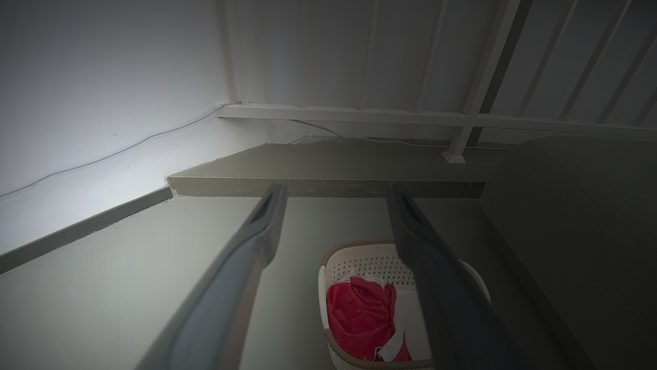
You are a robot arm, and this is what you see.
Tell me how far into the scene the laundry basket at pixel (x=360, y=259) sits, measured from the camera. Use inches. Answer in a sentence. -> The laundry basket at pixel (x=360, y=259) sits 21.3 inches from the camera.
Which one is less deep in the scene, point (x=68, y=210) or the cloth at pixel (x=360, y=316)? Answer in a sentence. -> Comparing point (x=68, y=210) with the cloth at pixel (x=360, y=316), the nearer to the camera is the cloth at pixel (x=360, y=316).
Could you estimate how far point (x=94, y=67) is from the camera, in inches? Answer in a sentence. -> The z-distance from the camera to point (x=94, y=67) is 21.3 inches.
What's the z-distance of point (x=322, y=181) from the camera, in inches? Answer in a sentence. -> The camera sees point (x=322, y=181) at a depth of 32.4 inches.
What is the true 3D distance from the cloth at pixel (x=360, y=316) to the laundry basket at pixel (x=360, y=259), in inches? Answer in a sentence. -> The straight-line distance between the cloth at pixel (x=360, y=316) and the laundry basket at pixel (x=360, y=259) is 5.2 inches.
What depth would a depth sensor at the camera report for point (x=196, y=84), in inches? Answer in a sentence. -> Relative to the camera, point (x=196, y=84) sits at a depth of 28.3 inches.
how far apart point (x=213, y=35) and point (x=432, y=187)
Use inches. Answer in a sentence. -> Point (x=213, y=35) and point (x=432, y=187) sit about 32.6 inches from each other.
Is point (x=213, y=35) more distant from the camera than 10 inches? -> yep
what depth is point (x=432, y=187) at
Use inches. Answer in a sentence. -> As far as I can tell, point (x=432, y=187) is 34.0 inches from the camera.
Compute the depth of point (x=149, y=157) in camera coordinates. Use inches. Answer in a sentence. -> Along the camera's viewing axis, point (x=149, y=157) is 28.0 inches out.
